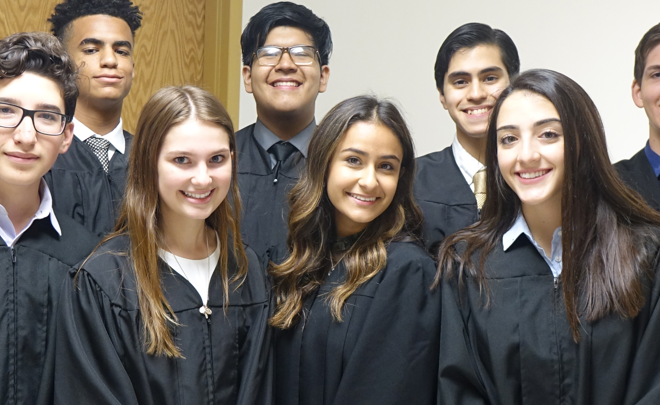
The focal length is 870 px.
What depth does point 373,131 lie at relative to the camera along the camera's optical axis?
2.15 m

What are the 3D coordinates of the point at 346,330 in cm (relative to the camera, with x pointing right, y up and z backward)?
(4, -30, -204)

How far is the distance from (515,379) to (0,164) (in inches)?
48.8

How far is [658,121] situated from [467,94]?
0.57 meters

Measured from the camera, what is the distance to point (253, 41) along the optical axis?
290cm

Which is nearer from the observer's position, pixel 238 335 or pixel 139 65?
pixel 238 335

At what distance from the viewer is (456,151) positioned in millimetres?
2844

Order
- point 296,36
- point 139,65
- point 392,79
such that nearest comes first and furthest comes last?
1. point 296,36
2. point 139,65
3. point 392,79

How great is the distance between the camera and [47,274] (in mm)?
1884

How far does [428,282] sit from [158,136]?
28.5 inches

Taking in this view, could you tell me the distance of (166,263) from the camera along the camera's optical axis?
6.38ft

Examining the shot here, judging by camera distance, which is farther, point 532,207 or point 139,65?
point 139,65

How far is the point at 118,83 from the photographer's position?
2.65m

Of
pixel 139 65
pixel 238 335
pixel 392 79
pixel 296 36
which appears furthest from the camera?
pixel 392 79

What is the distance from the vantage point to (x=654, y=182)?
2.73 metres

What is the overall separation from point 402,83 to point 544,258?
2.73 metres

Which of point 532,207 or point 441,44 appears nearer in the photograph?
point 532,207

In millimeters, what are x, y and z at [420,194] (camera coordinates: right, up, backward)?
(276, 23, -2748)

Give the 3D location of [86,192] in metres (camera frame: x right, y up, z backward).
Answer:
(-0.69, 0.03, -2.43)

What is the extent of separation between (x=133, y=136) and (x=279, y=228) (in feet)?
1.70

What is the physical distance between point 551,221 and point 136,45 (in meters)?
2.32

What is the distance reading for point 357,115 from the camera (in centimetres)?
216

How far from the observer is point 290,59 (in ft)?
9.22
